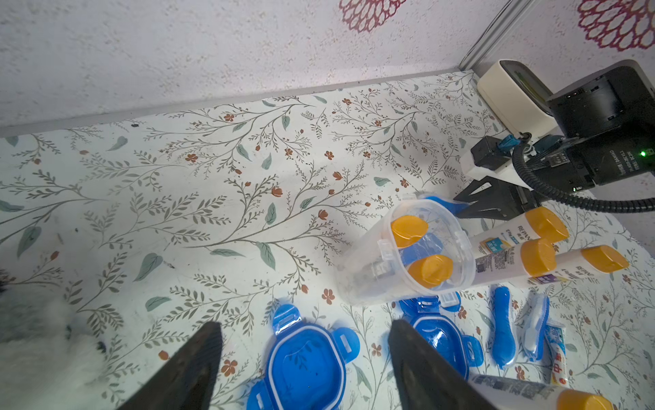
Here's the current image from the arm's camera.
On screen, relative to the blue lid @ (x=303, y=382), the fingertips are higher.
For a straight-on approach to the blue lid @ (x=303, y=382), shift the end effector 0.01 meters left and 0.17 meters down.
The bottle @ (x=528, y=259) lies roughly 0.29 meters from the fingertips.
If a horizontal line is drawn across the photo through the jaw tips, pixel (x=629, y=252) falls above it.
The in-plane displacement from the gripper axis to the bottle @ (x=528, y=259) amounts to 0.24 meters right and 0.08 meters down.
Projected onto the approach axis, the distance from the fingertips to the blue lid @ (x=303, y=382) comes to 0.07 meters.
